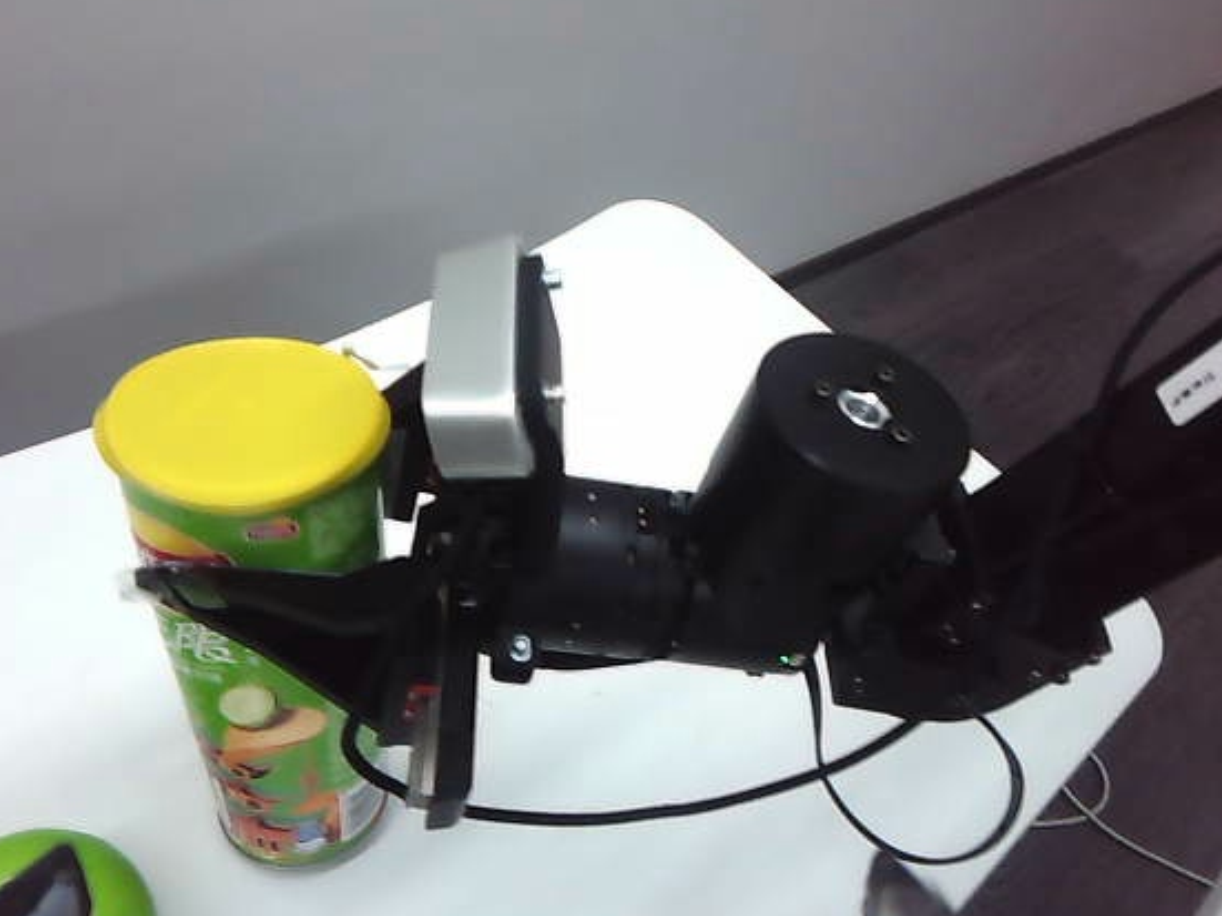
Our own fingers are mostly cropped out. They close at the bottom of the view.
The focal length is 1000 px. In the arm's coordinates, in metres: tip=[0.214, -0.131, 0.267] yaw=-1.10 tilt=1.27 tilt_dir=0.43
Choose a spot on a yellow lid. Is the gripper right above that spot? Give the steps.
Yellow lid: pixel (225, 424)
Going straight down, the gripper lands: below the picture
Error right in the picture ≈ -0.070 m
Error up in the picture ≈ 0.157 m
Picture right, in the arm's axes = (cos(yaw), sin(yaw)) = (cos(-1.10), sin(-1.10)) = (0.454, -0.891)
Picture up, in the arm's axes = (-sin(yaw), cos(yaw)) = (0.891, 0.454)
Move = error right · picture right + error up · picture up = -0.070 · (0.454, -0.891) + 0.157 · (0.891, 0.454) = (0.108, 0.134) m
Target = tip + move = (0.214, -0.131) + (0.108, 0.134) = (0.322, 0.003) m
Distance to move = √(0.108² + 0.134²) = 0.172 m
Lined up (within 0.02 m)? 0.172 ≥ 0.02, so no
